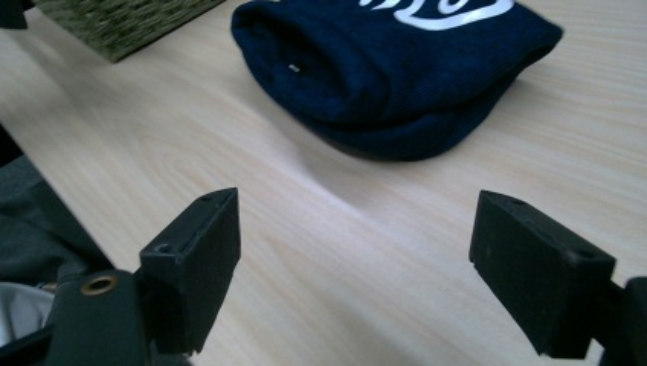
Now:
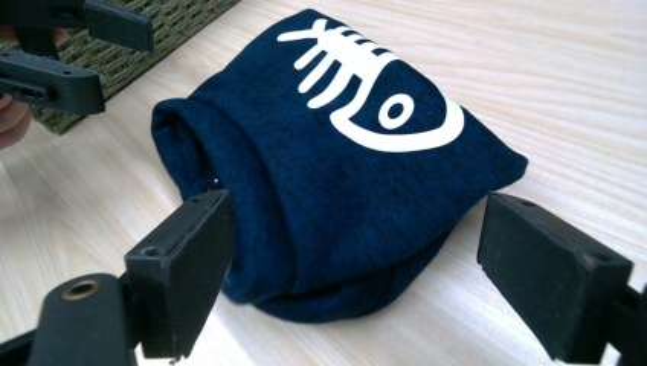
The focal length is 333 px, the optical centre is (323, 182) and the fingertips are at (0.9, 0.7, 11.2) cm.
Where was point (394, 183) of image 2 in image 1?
[458, 45]
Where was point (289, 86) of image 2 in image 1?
out of view
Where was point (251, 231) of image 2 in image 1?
[352, 62]
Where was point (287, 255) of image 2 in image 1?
[383, 79]
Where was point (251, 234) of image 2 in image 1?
[352, 64]
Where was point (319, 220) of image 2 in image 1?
[405, 61]
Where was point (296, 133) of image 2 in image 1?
[370, 18]
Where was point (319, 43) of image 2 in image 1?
out of view
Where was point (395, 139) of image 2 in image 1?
[456, 17]
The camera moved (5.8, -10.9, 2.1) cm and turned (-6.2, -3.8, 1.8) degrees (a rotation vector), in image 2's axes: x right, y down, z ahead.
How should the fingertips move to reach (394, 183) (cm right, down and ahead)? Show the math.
Match in image 1: (458, 45)
Lens distortion: small
With the camera's turn undone = (458, 45) rotated by (6.2, 3.8, -1.8) degrees = (487, -9)
Parallax in y = -9 - 183 = -192 px
Pixels from centre = -9 - 182 = -191 px
Depth = (focal length * move down - pixels from centre * move ahead) / parallax = (333 * (-10.9) - (-191) * 2.1) / (-192) = (-3629.7 - (-401.1)) / (-192) = -3228.6 / (-192) = 16.8 cm
Right of the camera = (x - centre x) * depth / focal length = (394 - 323) * 16.8 / 333 = 3.6 cm
Down from the camera = (y - centre y) * depth / focal length = (183 - 182) * 16.8 / 333 = 0.1 cm
From the fingertips = (right, down, depth) - fingertips = (3.6, 0.1, 16.8) - (0.9, 0.7, 11.2) = (2.7, -0.6, 5.6) cm
Is that point where the fingertips would close? no
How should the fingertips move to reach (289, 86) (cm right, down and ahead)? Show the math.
Match in image 1: out of view, so can't triangulate
Depth: about 22.0 cm
Right of the camera = (x - centre x) * depth / focal length = (289 - 323) * 22.0 / 333 = -2.2 cm
Down from the camera = (y - centre y) * depth / focal length = (86 - 182) * 22.0 / 333 = -6.3 cm
From the fingertips = (right, down, depth) - fingertips = (-2.2, -6.3, 22.0) - (0.9, 0.7, 11.2) = (-3.1, -7.0, 10.8) cm
Is that point where the fingertips would close? no
